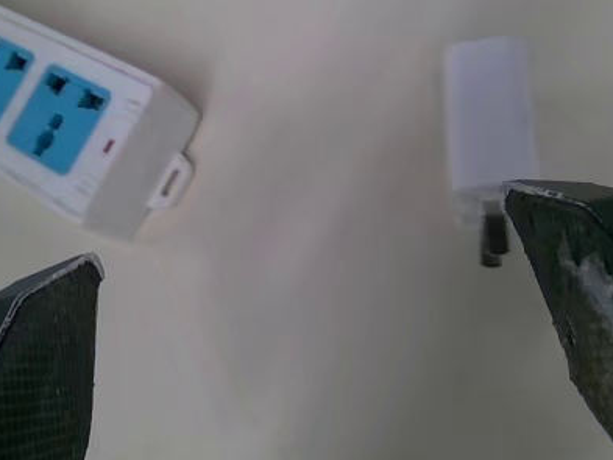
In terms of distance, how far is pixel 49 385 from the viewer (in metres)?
0.077

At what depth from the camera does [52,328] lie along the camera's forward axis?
0.080m

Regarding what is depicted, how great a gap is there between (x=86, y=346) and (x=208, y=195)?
116 mm

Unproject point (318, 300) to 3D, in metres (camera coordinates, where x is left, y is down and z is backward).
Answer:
(-0.003, 0.021, -0.188)

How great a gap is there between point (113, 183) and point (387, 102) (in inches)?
3.64

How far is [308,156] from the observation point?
20.3 cm

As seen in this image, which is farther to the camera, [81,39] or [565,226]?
[81,39]

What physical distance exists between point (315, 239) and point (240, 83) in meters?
0.065

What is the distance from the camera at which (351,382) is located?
178 mm

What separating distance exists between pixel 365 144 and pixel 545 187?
0.345ft

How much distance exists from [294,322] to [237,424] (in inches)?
1.37

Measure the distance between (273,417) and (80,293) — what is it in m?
0.102

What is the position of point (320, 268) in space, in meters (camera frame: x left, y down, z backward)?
(-0.004, 0.012, -0.191)

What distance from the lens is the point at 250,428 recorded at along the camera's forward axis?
18.3 cm

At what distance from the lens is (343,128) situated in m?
0.203

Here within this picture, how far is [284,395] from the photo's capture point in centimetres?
18.2

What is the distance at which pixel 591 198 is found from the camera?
0.266 feet

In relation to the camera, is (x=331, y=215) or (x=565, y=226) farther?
(x=331, y=215)

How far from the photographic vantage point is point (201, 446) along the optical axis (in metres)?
0.185

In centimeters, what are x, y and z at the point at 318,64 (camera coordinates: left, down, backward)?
(-0.4, -5.7, -21.3)
